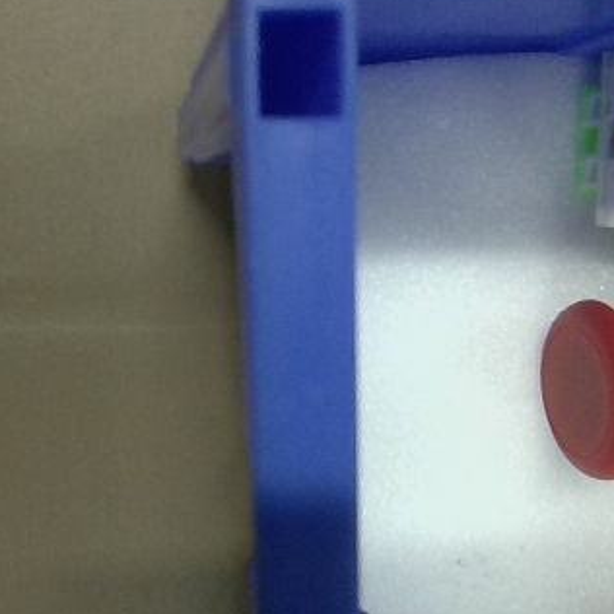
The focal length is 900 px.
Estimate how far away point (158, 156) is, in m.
0.227
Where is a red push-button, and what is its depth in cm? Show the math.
Position in the image: (613, 389)
Edge pixels: (600, 302), (600, 478)
Span in the image = 478 - 302 = 176 px
Real span: about 4.4 cm
Distance from the camera = focal length * real span / span in the image = 900 * 4.4 / 176 = 22.5 cm
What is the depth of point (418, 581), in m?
0.250
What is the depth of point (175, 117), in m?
0.226
